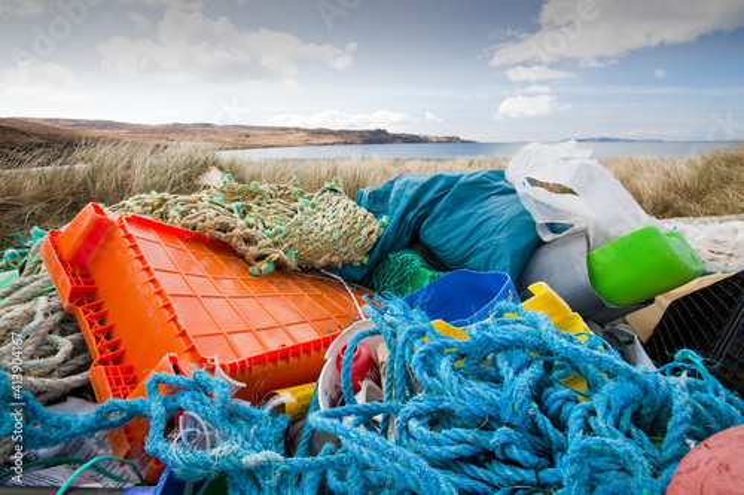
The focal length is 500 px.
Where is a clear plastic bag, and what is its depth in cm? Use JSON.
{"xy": [579, 207], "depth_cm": 132.5}
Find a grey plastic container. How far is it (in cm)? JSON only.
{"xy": [570, 278], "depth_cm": 122.6}
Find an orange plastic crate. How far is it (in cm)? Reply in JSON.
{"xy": [188, 311], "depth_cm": 96.6}
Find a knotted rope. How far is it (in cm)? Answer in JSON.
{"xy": [271, 222], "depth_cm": 136.8}
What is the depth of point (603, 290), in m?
1.217
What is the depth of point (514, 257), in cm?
130.7
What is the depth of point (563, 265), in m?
1.259
